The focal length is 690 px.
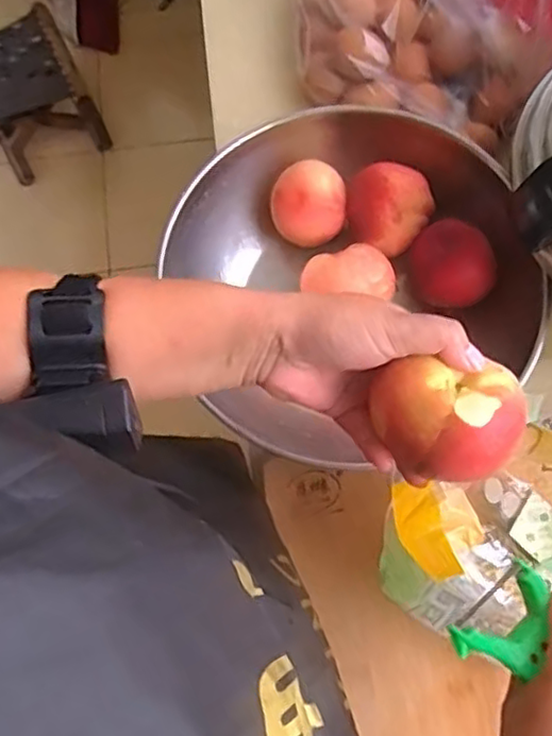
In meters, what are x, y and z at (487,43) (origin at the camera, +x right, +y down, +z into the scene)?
(0.187, -0.287, 0.589)

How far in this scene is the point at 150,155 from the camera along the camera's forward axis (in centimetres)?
160.1

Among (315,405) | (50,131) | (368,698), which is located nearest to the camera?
(315,405)

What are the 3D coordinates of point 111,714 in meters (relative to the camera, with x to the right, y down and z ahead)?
(-0.041, 0.086, 0.177)

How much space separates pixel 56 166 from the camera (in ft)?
5.26

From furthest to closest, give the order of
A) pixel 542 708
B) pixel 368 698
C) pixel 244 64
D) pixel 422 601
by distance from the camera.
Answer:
pixel 244 64
pixel 368 698
pixel 422 601
pixel 542 708

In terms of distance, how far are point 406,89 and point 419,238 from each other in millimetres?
152

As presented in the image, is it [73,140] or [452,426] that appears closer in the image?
[452,426]

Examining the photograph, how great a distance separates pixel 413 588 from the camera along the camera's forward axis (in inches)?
18.20

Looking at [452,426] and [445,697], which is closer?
[452,426]

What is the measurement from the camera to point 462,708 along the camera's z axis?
0.52m

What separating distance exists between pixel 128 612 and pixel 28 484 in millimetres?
45

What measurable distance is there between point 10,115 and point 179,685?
1.49 m

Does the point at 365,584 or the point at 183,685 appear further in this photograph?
the point at 365,584

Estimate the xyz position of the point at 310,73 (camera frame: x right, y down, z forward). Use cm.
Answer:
(3.2, -27.7, 63.7)

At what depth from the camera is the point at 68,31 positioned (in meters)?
1.63

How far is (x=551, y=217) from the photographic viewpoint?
1.473ft

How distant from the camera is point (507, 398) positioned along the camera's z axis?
0.34 m

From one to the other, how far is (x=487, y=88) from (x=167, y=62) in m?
1.32

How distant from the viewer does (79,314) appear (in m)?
0.34

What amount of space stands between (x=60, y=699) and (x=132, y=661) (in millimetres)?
21

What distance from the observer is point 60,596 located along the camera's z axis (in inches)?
7.17

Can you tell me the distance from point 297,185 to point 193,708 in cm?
46.4
